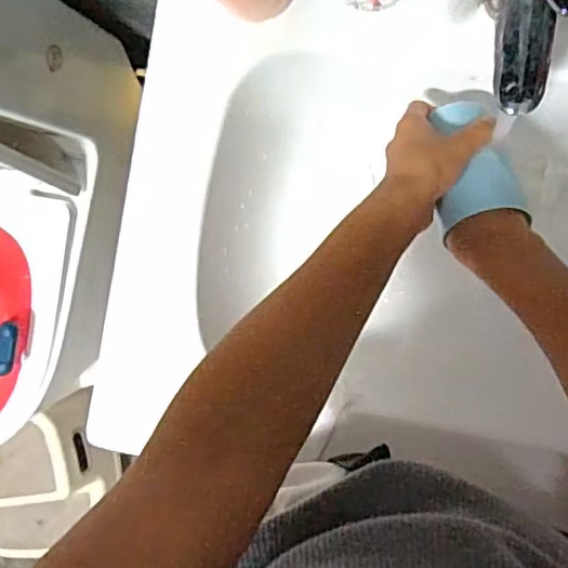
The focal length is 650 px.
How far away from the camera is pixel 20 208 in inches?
38.26

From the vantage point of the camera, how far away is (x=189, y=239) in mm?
557

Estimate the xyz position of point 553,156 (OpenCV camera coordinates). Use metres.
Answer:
(0.263, -0.125, 0.596)

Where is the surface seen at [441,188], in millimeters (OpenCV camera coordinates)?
(119, -72, 466)

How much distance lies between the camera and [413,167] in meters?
0.439

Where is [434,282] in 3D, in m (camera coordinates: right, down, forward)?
(0.149, -0.003, 0.619)

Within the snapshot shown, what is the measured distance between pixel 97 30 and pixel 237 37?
35.5 centimetres

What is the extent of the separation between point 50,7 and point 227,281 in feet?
1.372

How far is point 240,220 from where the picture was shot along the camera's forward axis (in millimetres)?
601

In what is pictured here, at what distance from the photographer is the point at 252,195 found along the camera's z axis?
0.606 metres

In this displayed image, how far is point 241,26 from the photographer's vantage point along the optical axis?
53.0cm

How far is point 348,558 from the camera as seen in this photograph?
349 millimetres

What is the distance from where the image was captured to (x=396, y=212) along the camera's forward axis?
42.7 centimetres

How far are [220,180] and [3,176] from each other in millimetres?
520

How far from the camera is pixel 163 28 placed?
0.542 meters

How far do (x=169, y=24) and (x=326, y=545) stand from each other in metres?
0.420
